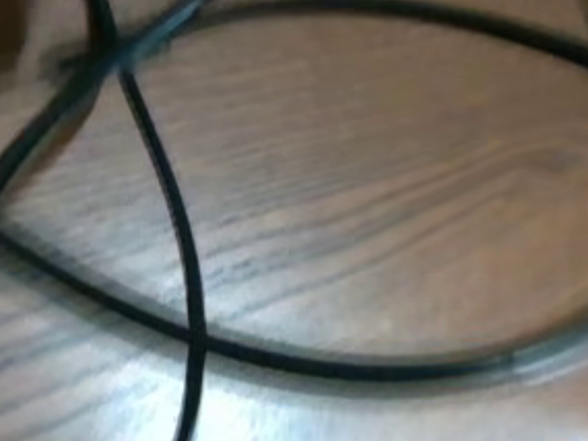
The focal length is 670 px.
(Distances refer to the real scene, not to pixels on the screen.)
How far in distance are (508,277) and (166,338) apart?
18.7 centimetres

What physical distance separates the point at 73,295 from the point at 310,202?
0.081 meters

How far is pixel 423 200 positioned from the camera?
251 mm

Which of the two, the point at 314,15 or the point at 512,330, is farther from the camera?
the point at 512,330

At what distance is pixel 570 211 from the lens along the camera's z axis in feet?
1.128

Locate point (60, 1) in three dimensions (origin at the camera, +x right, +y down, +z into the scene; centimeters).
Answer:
(-5.0, -4.7, 14.1)

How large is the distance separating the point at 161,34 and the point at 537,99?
19.2cm

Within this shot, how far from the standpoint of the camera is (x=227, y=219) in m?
0.185

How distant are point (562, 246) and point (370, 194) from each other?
16.0 centimetres

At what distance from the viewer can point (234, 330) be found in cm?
19.4

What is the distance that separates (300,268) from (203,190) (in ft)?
0.156

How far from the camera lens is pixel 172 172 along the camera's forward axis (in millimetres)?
169

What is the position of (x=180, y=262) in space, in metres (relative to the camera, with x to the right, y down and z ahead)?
(-0.030, 0.011, 0.176)

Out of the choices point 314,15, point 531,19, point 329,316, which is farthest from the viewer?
point 531,19

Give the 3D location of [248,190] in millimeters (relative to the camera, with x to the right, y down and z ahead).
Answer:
(-13, -8, 188)

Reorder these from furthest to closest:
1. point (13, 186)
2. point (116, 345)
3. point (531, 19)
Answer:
point (531, 19), point (116, 345), point (13, 186)

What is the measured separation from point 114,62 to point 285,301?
0.092 metres

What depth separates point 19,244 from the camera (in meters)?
0.143

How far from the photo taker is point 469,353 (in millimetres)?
299

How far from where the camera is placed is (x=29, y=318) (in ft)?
0.484

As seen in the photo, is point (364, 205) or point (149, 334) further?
point (364, 205)

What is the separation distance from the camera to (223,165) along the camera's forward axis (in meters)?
0.181
